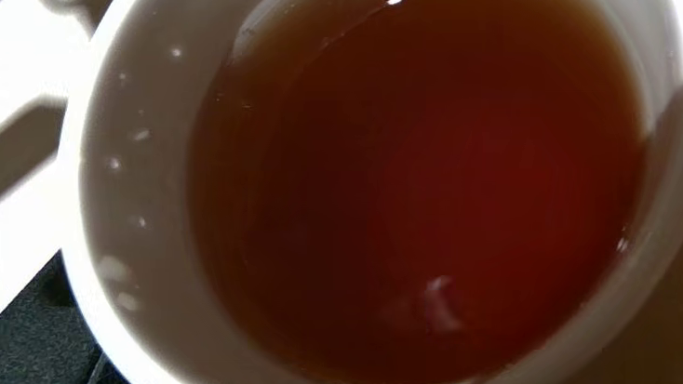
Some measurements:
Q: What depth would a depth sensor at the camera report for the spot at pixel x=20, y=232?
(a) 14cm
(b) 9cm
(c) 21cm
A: (c) 21cm
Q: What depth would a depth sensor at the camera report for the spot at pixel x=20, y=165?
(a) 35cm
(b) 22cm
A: (b) 22cm
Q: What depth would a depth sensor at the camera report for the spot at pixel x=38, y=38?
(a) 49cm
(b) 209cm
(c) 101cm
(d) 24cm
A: (d) 24cm
